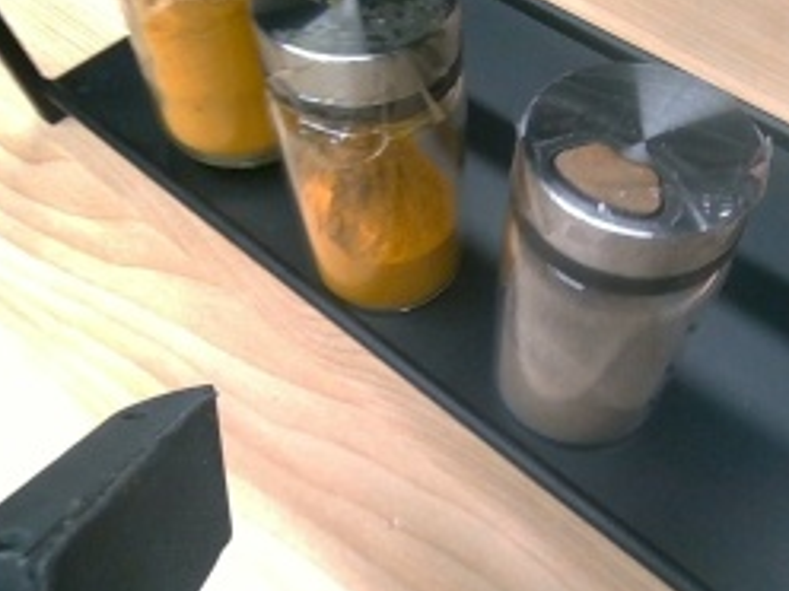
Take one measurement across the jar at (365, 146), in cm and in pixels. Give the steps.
True size ~ 5.7 cm
Endpoints: (284, 146), (462, 146)
Size in the image = 462 - 284 = 178 px
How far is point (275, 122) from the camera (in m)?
0.21
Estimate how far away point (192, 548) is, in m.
0.08
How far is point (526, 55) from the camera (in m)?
0.36
